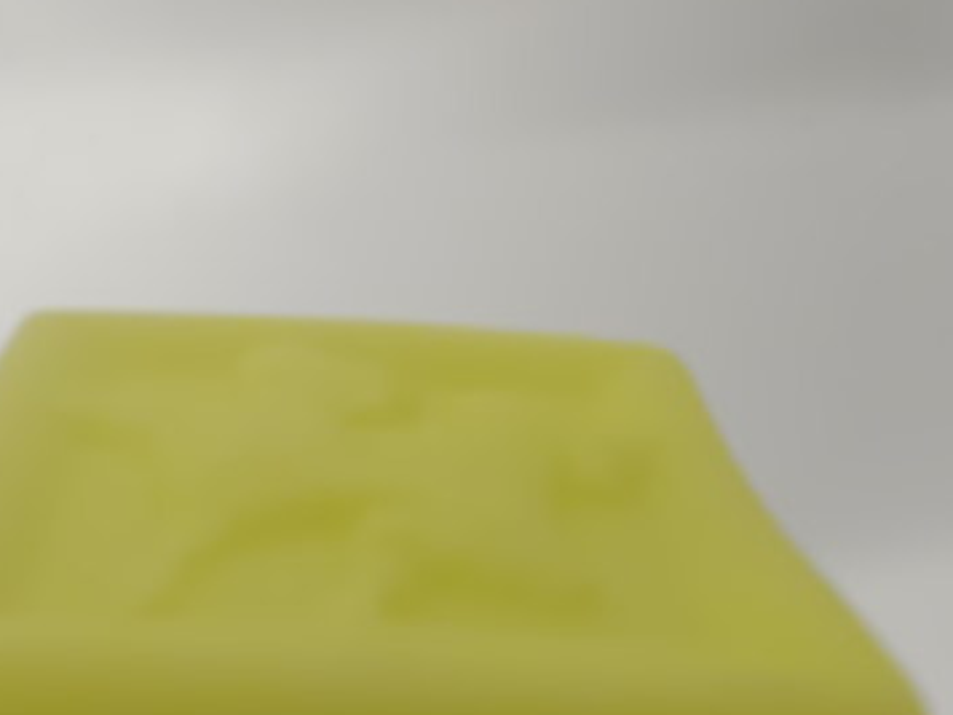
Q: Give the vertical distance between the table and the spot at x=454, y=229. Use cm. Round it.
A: 0cm
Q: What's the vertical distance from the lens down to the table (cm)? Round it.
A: 29cm
